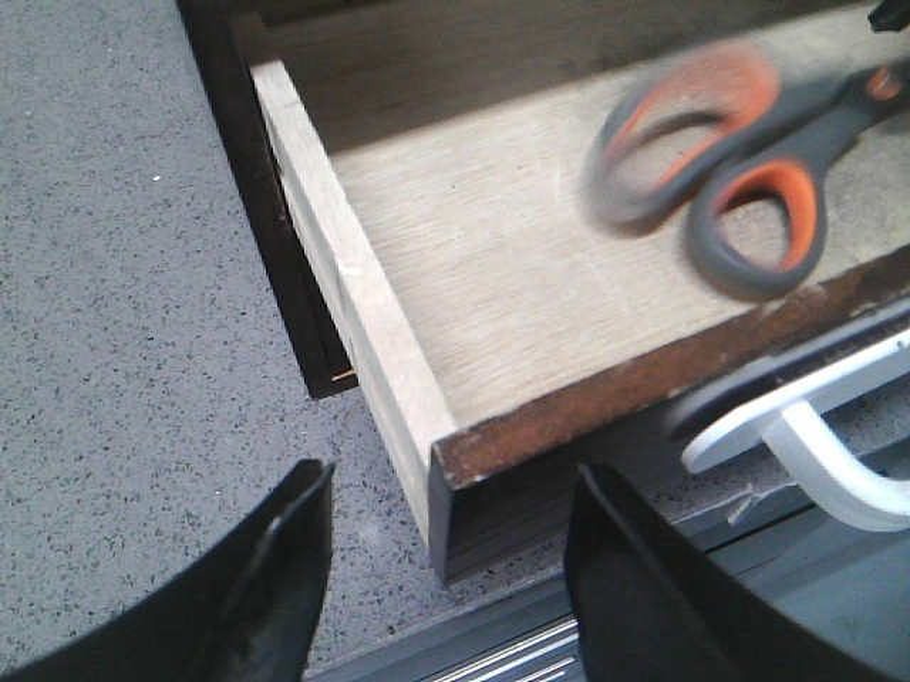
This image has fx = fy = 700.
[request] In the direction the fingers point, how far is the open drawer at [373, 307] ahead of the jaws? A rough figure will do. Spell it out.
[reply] forty-seven millimetres
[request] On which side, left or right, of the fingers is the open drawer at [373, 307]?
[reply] left
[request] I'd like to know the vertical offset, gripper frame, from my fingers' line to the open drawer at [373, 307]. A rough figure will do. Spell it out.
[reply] nineteen millimetres up
